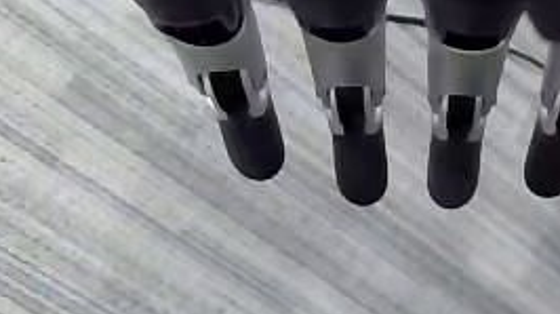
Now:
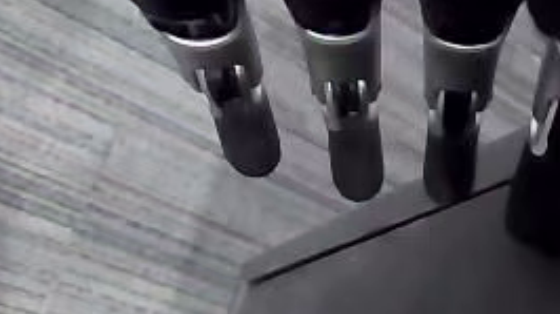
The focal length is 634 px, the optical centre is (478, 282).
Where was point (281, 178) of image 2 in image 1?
out of view
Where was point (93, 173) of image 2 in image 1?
out of view
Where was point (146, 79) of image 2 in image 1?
out of view
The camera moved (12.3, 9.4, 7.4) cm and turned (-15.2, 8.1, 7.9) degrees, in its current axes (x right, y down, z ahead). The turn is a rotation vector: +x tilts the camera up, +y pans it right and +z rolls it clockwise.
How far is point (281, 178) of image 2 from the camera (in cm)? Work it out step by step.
Same point in image 1: out of view, so can't triangulate
Depth ≈ 62.4 cm
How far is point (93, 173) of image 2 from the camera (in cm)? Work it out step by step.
Same point in image 1: out of view, so can't triangulate
Depth ≈ 54.1 cm
